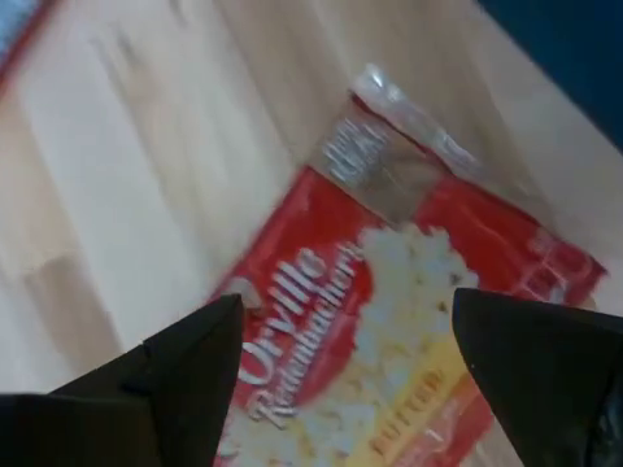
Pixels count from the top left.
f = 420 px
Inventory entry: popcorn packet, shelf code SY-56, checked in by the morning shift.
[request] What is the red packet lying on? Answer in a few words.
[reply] A light wooden surface
[request] So how much further back is the point at (460, 170) than the point at (541, 388), then? Use centimetres. Digits only.
[reply] 6.1
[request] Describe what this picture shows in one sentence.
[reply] A red Orville Redenbacher's popcorn packet lies on a light wooden surface, with two dark gripper fingers reaching in from the bottom and a dark blue object at the top right.
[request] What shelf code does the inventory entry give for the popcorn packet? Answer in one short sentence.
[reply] The shelf code is SY-56.
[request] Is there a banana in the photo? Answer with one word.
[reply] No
